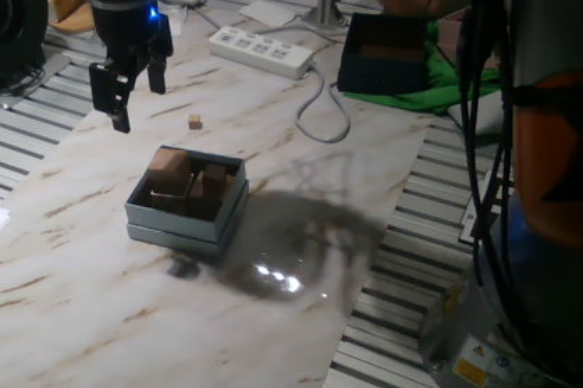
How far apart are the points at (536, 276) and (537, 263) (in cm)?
1.3
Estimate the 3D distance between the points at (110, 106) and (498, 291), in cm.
48.2
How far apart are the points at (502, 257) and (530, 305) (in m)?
0.06
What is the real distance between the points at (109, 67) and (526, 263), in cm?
50.3
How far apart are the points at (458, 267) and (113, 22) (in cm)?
48.0
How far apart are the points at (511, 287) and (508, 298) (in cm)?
1.2
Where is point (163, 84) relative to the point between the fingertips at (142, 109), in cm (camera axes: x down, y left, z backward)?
-3.6, -2.6, -1.1
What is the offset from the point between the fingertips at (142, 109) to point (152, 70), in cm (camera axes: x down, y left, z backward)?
-5.2, -1.3, -0.3
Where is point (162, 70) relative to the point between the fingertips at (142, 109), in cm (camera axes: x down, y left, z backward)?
-5.0, -2.6, 0.3
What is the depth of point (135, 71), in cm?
76.9
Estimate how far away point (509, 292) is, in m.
0.68
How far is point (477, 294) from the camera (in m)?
0.70
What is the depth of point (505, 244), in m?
0.69
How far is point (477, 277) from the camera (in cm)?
70.2
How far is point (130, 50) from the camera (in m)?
0.76
